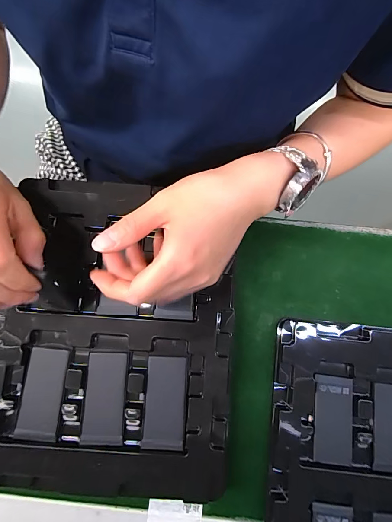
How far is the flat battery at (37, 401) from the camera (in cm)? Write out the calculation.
Opposite edges: (48, 348), (33, 441)
True span ≈ 8.4 cm
Span in pixels = sqrt((48 - 33)^2 + (441 - 348)^2) = 94 px
Focal length ≈ 290 px
Distance = focal length * true span / span in pixels = 290 * 8.4 / 94 = 25.9 cm
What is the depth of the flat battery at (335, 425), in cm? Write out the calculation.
Opposite edges: (333, 376), (332, 464)
True span ≈ 8.4 cm
Span in pixels = sqrt((333 - 332)^2 + (464 - 376)^2) = 88 px
Distance = focal length * true span / span in pixels = 290 * 8.4 / 88 = 27.7 cm
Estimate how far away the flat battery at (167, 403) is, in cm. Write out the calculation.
Opposite edges: (168, 356), (161, 450)
True span ≈ 8.4 cm
Span in pixels = sqrt((168 - 161)^2 + (450 - 356)^2) = 94 px
Distance = focal length * true span / span in pixels = 290 * 8.4 / 94 = 25.9 cm
